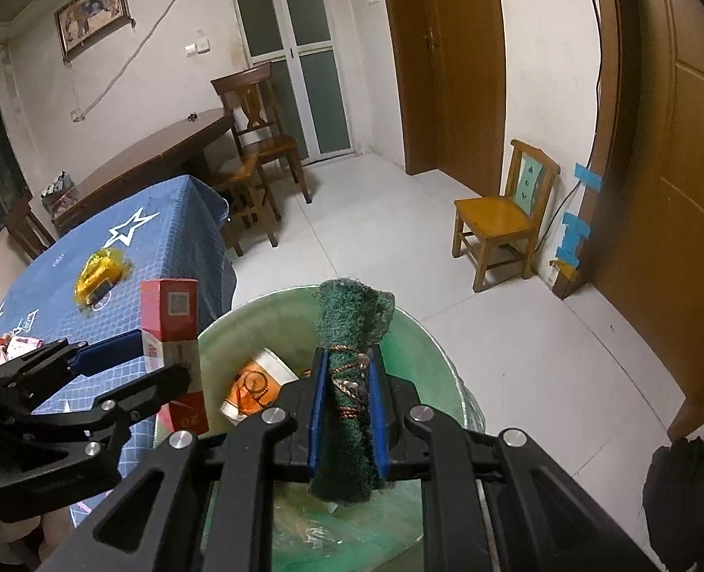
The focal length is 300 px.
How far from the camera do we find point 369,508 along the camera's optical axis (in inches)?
7.48

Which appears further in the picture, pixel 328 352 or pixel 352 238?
pixel 352 238

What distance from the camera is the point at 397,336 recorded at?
9.64 inches

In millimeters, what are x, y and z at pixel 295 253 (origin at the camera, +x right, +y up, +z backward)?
(-279, 162, -1488)

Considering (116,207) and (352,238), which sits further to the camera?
(352,238)

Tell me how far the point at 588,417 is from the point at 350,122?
2.380m

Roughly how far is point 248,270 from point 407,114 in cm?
132.5

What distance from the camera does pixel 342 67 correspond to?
1813mm

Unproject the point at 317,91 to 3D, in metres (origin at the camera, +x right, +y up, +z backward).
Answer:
(-0.261, 1.470, -1.947)

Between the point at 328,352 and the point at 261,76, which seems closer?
the point at 328,352

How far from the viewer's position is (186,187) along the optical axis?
53.3 centimetres

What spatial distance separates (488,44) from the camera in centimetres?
95.0

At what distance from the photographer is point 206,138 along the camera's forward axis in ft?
3.379

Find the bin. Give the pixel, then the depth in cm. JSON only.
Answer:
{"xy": [415, 349], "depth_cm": 23.0}

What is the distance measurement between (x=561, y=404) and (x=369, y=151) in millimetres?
2267

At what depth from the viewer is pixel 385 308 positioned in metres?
0.130

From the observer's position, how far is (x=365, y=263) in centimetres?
136.1

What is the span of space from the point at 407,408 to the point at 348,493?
4.3 centimetres
